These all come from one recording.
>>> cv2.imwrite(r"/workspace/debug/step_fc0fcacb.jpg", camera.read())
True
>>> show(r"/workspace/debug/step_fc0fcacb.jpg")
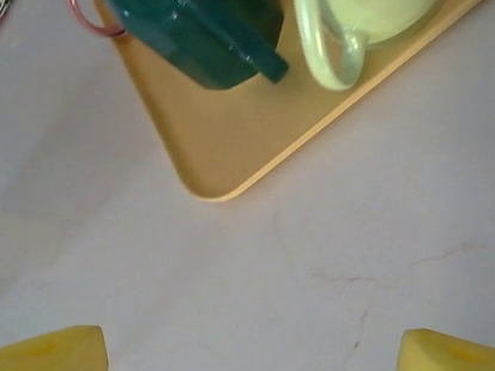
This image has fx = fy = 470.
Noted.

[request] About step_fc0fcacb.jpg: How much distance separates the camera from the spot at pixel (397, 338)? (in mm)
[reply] 241 mm
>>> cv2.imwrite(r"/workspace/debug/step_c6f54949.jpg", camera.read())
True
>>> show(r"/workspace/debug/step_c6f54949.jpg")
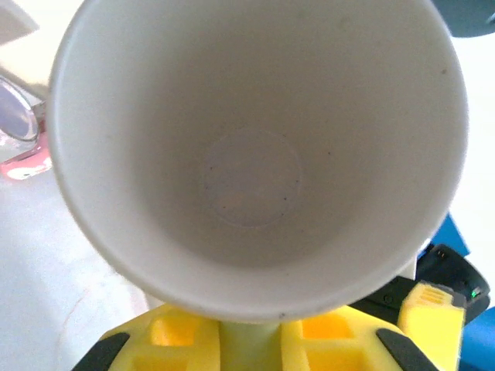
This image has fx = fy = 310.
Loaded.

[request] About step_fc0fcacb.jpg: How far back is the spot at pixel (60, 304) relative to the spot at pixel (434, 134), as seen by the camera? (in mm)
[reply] 120 mm
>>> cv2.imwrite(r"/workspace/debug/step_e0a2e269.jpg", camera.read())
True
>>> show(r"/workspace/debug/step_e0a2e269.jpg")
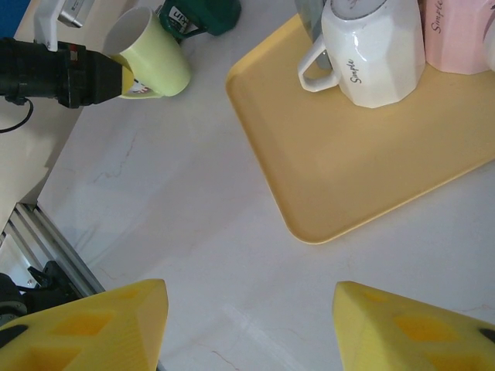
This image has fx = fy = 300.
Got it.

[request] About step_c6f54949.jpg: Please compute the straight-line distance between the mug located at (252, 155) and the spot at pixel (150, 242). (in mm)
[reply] 81 mm
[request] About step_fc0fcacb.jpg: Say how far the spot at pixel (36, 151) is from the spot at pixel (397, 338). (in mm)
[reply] 350 mm
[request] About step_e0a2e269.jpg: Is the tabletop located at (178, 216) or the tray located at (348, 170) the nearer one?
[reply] The tray
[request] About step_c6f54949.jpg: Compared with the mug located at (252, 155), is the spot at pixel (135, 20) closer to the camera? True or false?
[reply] True
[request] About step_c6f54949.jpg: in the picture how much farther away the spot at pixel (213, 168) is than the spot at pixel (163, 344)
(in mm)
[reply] 67 mm
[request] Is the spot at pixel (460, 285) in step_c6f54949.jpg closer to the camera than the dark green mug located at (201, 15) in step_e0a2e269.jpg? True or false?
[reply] True
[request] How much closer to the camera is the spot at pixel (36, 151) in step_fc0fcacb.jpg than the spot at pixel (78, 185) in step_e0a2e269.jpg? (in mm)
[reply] 130 mm
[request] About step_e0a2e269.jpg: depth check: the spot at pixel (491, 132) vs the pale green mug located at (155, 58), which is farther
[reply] The pale green mug located at (155, 58)
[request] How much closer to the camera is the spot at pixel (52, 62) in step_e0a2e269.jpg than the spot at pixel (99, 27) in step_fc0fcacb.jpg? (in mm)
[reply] 70 mm
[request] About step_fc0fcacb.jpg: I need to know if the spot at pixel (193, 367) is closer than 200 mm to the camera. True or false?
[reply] False
